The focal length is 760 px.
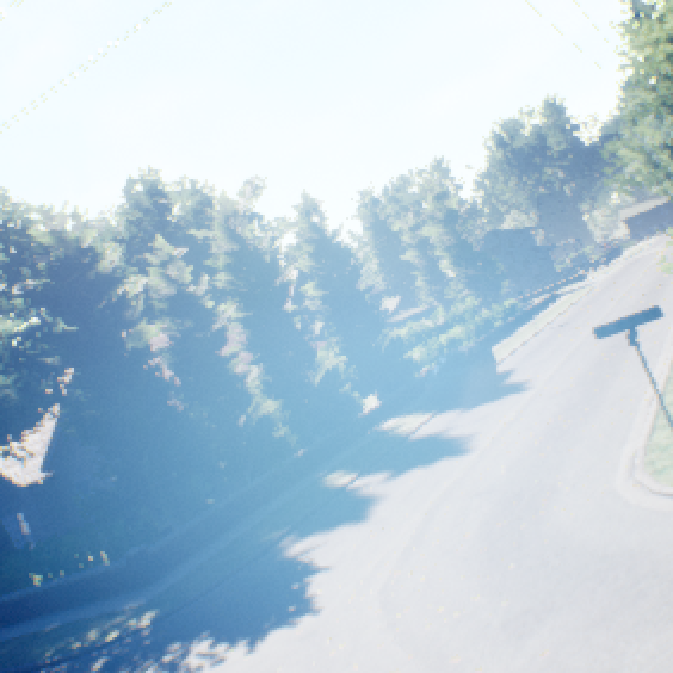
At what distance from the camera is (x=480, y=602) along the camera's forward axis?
10101mm

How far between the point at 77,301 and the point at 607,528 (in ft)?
54.6

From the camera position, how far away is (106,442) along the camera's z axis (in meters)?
22.4

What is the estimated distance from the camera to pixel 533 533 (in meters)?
11.7

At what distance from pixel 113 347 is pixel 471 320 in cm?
2833

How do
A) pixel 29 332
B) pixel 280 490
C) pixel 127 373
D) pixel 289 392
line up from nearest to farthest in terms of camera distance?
1. pixel 127 373
2. pixel 280 490
3. pixel 29 332
4. pixel 289 392

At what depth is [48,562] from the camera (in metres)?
21.5

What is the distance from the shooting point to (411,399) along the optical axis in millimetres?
34518

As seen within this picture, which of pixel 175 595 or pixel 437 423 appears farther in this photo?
pixel 437 423

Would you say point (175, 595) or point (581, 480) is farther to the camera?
point (175, 595)

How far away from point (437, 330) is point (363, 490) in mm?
31946

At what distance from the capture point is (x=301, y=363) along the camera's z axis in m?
30.3

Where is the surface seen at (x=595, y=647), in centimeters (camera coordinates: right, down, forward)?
(260, 308, 784)

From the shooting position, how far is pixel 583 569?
9.75m

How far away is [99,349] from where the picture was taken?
22003 millimetres

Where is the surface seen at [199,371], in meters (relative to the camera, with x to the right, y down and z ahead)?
(-4.59, 1.08, 26.17)

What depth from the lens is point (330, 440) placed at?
92.2 ft

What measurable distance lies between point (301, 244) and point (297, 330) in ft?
22.2

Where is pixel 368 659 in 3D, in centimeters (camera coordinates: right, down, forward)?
(42, 398, 988)

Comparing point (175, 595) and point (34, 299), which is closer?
point (175, 595)

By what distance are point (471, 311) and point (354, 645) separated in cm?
4099

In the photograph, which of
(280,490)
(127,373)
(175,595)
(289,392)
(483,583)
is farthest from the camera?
(289,392)

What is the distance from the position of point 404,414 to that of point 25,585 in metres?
14.7
